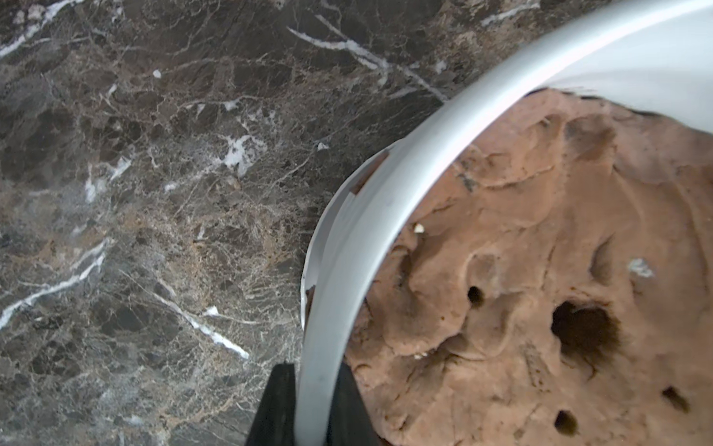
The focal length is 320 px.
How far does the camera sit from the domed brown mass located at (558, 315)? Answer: 4.8 inches.
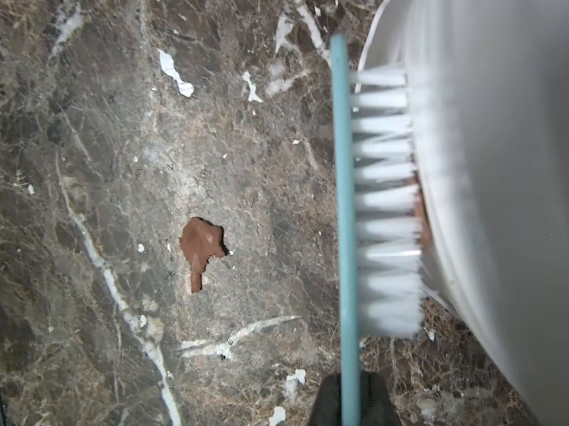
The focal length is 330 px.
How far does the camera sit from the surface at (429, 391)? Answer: 7.3 inches.
